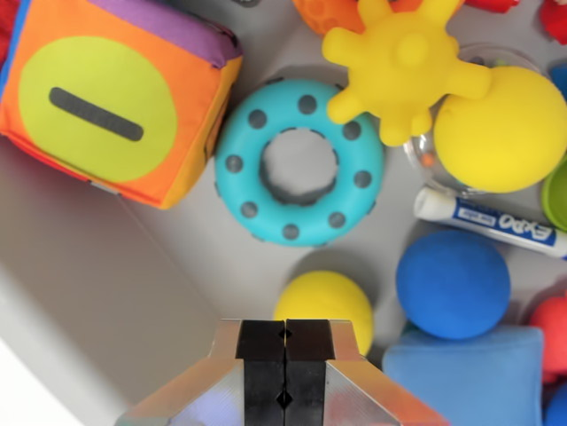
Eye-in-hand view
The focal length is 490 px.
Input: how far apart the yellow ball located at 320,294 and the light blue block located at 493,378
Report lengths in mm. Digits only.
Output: 104
